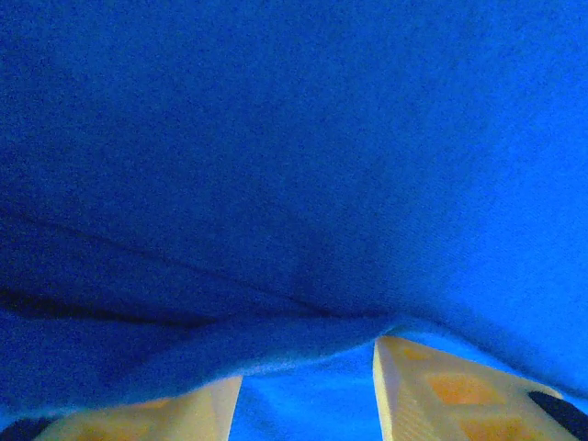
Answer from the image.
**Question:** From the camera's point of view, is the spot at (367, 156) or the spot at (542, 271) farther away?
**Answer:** The spot at (542, 271) is deeper.

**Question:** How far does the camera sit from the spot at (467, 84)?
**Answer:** Roughly 6.4 cm.

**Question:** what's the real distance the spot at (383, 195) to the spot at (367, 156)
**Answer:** The distance is about 0.9 cm.

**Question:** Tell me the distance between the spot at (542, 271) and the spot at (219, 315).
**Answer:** About 8.5 cm, straight-line.

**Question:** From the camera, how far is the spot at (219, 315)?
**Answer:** The spot at (219, 315) sits about 8.3 cm away.

